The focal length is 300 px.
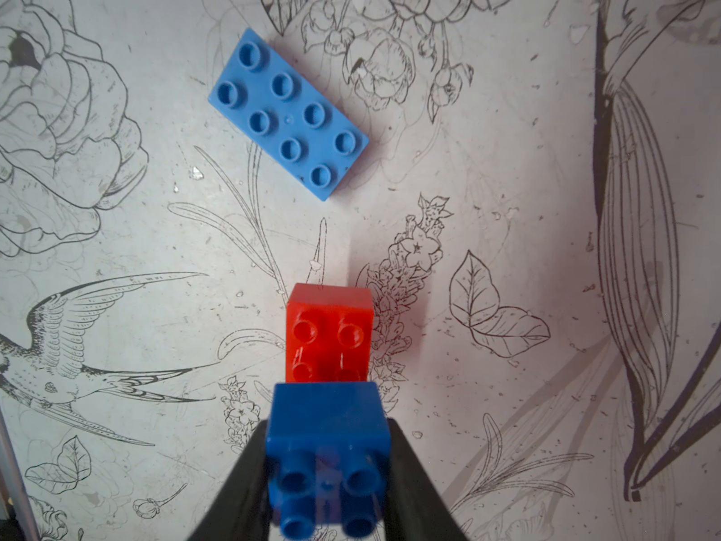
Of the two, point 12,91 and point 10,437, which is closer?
point 12,91

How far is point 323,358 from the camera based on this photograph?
0.113m

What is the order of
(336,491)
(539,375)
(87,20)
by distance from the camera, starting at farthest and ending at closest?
(539,375), (87,20), (336,491)

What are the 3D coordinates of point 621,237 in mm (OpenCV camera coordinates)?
(126, -15, 164)

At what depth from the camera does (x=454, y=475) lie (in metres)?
0.209

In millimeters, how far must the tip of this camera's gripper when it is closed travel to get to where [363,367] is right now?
28

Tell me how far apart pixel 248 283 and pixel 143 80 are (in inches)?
4.12

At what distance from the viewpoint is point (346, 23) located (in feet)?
0.429

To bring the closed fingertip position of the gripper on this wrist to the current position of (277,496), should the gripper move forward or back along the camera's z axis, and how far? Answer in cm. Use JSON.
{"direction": "back", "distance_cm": 2.1}

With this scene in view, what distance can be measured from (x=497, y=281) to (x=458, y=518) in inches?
6.38

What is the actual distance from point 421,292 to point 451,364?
0.151 feet

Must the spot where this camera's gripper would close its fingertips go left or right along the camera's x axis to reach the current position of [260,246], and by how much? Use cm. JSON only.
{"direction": "left", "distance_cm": 4.4}

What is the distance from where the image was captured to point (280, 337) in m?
0.175

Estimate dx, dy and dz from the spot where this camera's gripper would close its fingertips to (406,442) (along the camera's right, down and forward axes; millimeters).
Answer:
(23, -6, -10)

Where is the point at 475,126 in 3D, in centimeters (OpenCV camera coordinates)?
(5.2, -6.2, 14.6)

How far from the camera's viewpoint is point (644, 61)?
5.56 inches

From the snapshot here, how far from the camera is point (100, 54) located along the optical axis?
5.05 inches

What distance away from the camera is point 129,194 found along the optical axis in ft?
0.484

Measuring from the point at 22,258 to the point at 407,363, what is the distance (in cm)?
23.2

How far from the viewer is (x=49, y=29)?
124mm

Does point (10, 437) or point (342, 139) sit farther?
point (10, 437)

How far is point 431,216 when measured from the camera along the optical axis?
6.20 inches

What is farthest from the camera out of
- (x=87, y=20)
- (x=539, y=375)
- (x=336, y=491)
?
(x=539, y=375)

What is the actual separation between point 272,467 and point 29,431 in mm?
248

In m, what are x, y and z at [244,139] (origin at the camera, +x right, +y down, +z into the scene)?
(-0.057, -0.060, 0.143)

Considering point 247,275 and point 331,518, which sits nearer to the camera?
point 331,518

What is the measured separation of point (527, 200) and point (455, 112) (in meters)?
0.053
